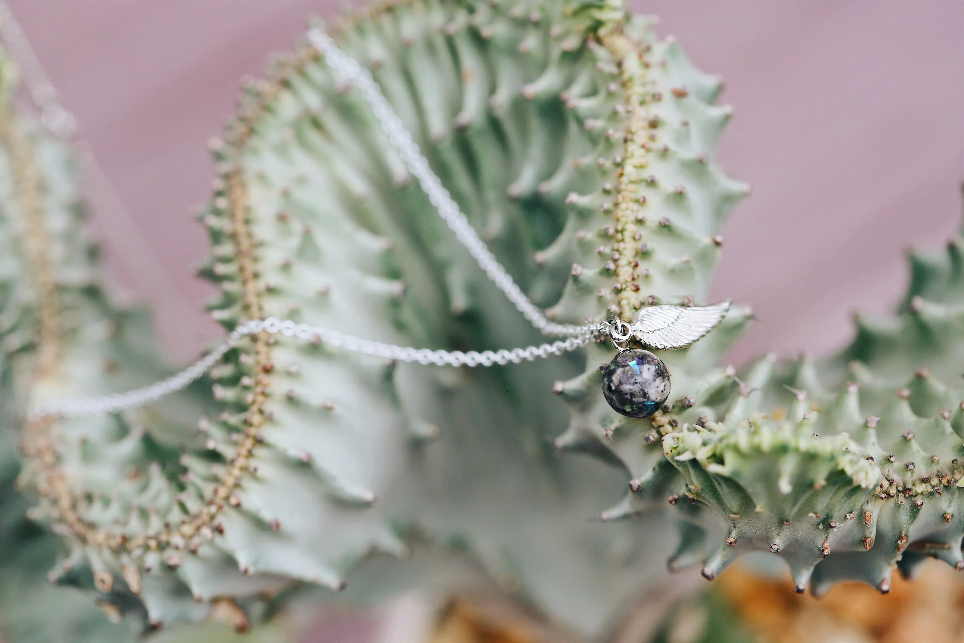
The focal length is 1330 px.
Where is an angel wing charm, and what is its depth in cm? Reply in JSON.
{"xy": [676, 324], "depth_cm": 22.0}
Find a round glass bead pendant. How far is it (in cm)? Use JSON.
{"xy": [635, 383], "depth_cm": 21.3}
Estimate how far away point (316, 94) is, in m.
0.270
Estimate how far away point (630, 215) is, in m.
0.225
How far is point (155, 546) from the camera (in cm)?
24.0
